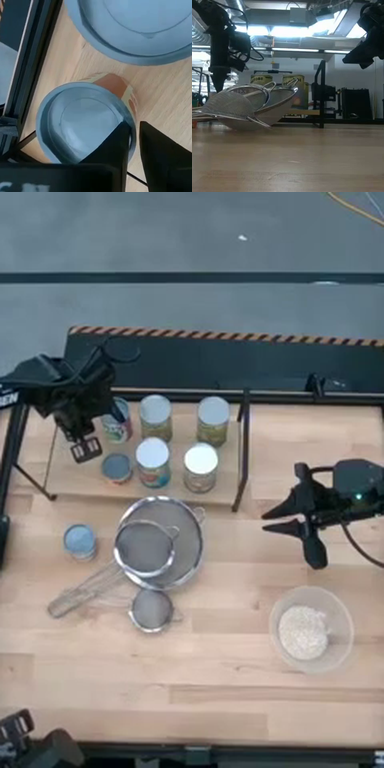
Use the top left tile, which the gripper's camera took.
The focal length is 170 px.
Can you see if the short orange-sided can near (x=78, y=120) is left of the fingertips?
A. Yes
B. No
A. Yes
